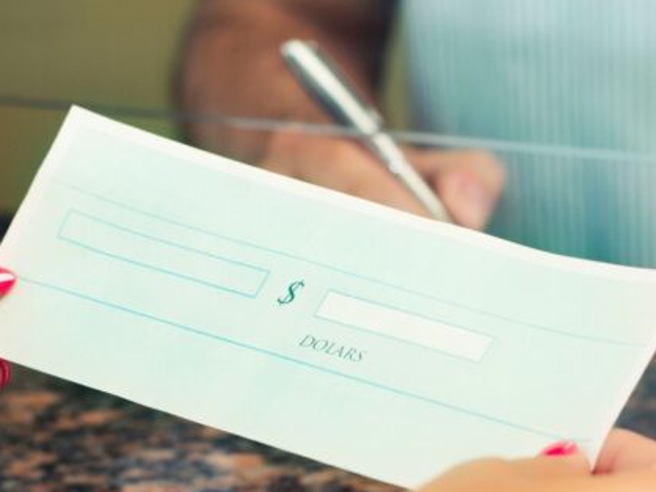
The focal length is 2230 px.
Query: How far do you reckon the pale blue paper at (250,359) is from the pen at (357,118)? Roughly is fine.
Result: That's roughly 31 cm.
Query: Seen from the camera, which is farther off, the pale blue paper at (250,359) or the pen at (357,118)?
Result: The pen is further.
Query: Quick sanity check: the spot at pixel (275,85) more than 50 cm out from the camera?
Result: Yep.
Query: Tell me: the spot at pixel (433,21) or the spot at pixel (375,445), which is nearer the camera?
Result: the spot at pixel (375,445)
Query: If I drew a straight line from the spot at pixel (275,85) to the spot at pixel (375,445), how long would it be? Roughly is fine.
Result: About 37 cm apart.
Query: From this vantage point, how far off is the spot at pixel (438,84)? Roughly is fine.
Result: Depth: 88 cm.
